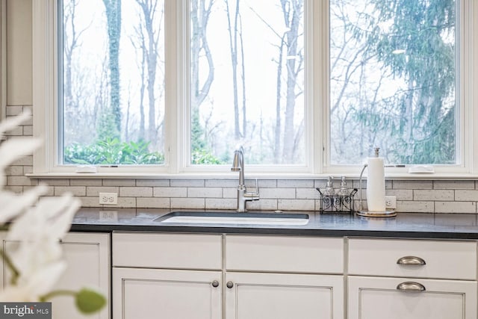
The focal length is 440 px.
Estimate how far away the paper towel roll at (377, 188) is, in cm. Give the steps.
Edges: (375, 157), (376, 212)
Actual span ≈ 30.2 cm
Span in pixels = √((376 − 375)² + (212 − 157)²) = 55 px
Depth = focal length × actual span ÷ span in pixels = 440 × 30.2 ÷ 55 = 241.6 cm
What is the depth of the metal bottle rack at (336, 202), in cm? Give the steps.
Edges: (316, 189), (357, 190)
Actual span ≈ 24.5 cm
Span in pixels = √((357 − 316)² + (190 − 189)²) = 41 px
Depth = focal length × actual span ÷ span in pixels = 440 × 24.5 ÷ 41 = 262.9 cm
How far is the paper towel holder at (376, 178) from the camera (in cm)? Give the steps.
Edges: (375, 147), (391, 217)
Actual span ≈ 39.4 cm
Span in pixels = √((391 − 375)² + (217 − 147)²) = 72 px
Depth = focal length × actual span ÷ span in pixels = 440 × 39.4 ÷ 72 = 240.8 cm
